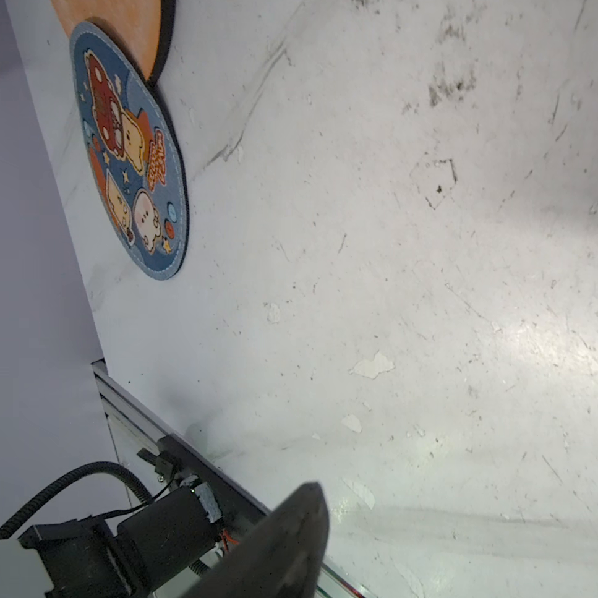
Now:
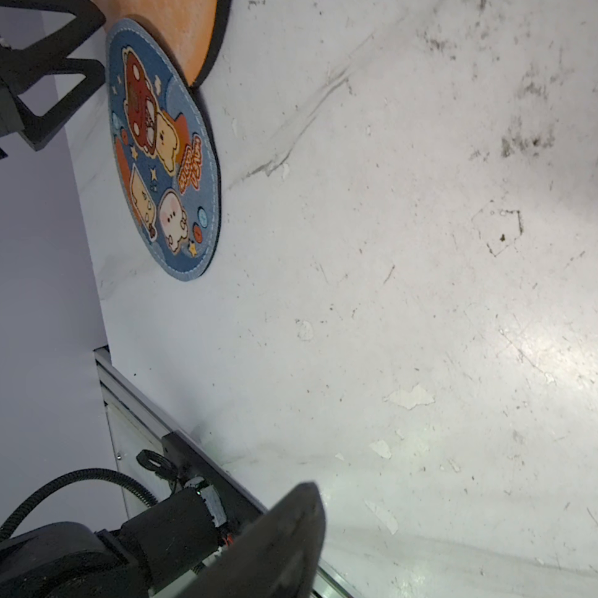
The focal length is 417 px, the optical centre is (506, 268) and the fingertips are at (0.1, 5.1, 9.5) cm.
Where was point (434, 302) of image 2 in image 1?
[385, 265]
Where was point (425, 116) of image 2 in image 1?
[358, 76]
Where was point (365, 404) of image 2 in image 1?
[334, 379]
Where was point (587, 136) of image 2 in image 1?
[504, 72]
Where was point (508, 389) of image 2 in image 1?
[459, 344]
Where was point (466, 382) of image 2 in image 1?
[421, 342]
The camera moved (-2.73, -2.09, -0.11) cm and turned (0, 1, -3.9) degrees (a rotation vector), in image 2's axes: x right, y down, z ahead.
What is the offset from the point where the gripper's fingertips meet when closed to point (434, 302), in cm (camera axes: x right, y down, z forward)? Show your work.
Same point in image 1: (385, 265)
Lens distortion: small
With the camera's turn undone = (385, 265) rotated by (0, -1, 3.9) degrees = (378, 256)
Disparity in x = 378 - 434 = -56 px
Pixels from centre = 378 - 506 = -128 px
Depth = (focal length * move right - pixels from centre * move ahead) / disparity = (417 * (-2.73) - (-128) * (-0.11)) / (-56) = (-1138.41 - 14.08) / (-56) = -1152.49 / (-56) = 20.6 cm
Right of the camera = (x - centre x) * depth / focal length = (434 - 506) * 20.6 / 417 = -3.6 cm
Down from the camera = (y - centre y) * depth / focal length = (302 - 268) * 20.6 / 417 = 1.7 cm
From the fingertips = (right, down, depth) - fingertips = (-3.6, 1.7, 20.6) - (0.1, 5.1, 9.5) = (-3.7, -3.4, 11.1) cm
Between the fingers? no
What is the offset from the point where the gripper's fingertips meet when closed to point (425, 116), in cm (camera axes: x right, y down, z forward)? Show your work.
Same point in image 1: (358, 76)
Lens distortion: small
With the camera's turn undone = (358, 76) rotated by (0, -1, 3.9) degrees = (363, 65)
Disparity in x = 363 - 425 = -62 px
Pixels from centre = 363 - 506 = -143 px
Depth = (focal length * move right - pixels from centre * move ahead) / disparity = (417 * (-2.73) - (-143) * (-0.11)) / (-62) = (-1138.41 - 15.73) / (-62) = -1154.14 / (-62) = 18.6 cm
Right of the camera: about -3.6 cm
Down from the camera: about -6.3 cm
From the fingertips = (right, down, depth) - fingertips = (-3.6, -6.3, 18.6) - (0.1, 5.1, 9.5) = (-3.7, -11.4, 9.1) cm
Between the fingers? no
